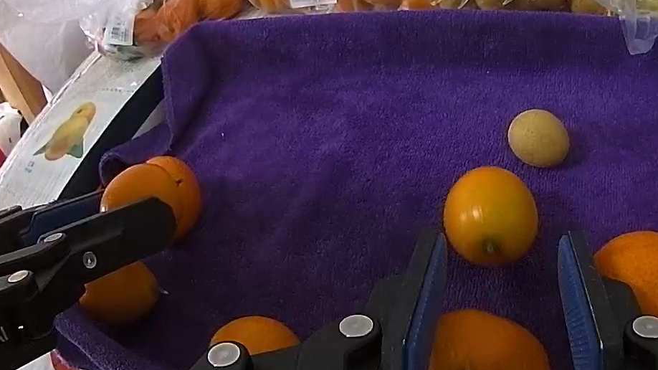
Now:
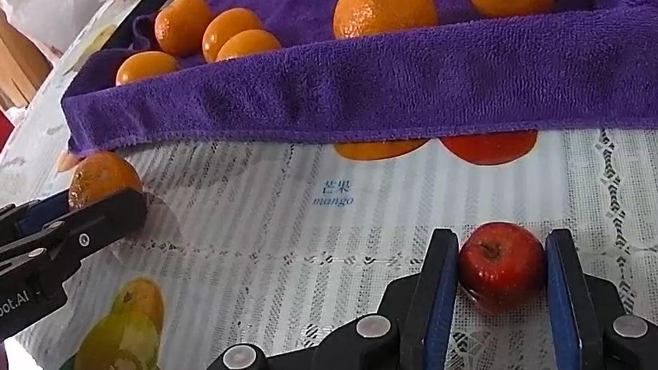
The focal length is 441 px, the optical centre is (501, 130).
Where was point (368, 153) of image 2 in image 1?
out of view
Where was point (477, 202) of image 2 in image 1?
out of view
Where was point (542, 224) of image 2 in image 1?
out of view
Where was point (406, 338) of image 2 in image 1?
on the gripper
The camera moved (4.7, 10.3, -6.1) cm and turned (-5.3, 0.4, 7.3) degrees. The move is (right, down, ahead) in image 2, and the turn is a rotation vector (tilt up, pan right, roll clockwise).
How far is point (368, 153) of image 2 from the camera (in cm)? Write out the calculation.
Same point in image 1: out of view, so can't triangulate
Depth ≈ 16.0 cm
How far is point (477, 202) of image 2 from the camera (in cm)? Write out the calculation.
Same point in image 1: out of view, so can't triangulate
Depth ≈ 14.1 cm
